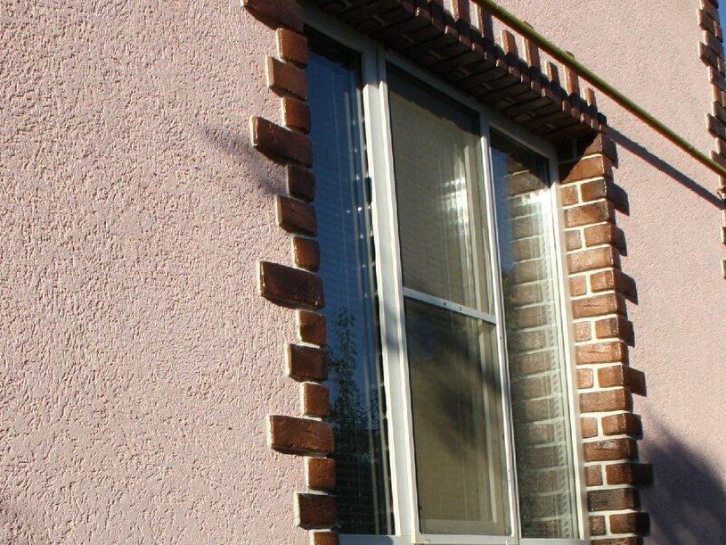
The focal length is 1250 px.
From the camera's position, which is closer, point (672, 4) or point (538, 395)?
point (538, 395)

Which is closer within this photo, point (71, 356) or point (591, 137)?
point (71, 356)

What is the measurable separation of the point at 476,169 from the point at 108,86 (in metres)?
1.93

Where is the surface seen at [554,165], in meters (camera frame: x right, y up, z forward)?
(0.78, 0.44, 5.10)

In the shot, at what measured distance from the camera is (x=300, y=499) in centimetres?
307

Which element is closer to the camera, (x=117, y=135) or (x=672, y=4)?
(x=117, y=135)

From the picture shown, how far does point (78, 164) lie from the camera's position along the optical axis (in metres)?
2.73

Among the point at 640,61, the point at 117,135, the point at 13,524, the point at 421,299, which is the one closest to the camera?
the point at 13,524

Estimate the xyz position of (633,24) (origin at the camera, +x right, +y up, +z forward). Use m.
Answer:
(1.20, 1.10, 5.57)

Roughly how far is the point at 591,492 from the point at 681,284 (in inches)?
47.4

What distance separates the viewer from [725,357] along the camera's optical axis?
222 inches

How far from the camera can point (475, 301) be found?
171 inches

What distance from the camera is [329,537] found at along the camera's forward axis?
3121 millimetres

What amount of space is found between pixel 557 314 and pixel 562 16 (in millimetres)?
1204

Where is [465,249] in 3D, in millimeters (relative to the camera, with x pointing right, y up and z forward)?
(359, 81, 4373)

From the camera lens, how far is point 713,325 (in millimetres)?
5595

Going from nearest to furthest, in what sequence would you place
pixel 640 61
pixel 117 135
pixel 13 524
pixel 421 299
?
1. pixel 13 524
2. pixel 117 135
3. pixel 421 299
4. pixel 640 61

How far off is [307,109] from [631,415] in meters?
1.99

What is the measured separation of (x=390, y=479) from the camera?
364 cm

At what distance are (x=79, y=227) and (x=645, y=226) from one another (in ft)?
10.3

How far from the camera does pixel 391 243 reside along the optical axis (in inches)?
152

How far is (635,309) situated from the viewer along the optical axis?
5010 millimetres

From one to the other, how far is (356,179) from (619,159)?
1719mm
